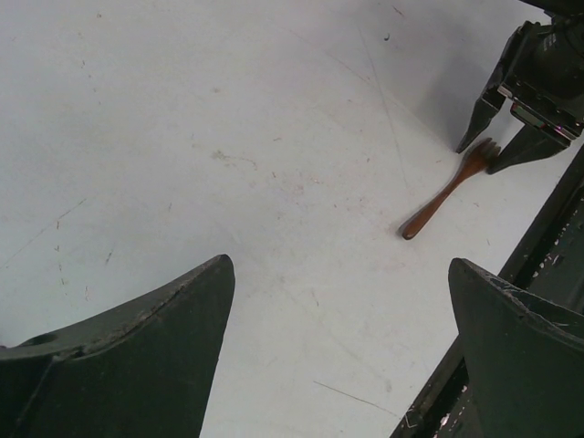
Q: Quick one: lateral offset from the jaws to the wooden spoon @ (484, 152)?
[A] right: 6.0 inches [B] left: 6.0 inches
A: [A]
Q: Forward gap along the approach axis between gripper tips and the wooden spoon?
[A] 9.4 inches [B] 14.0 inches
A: [A]
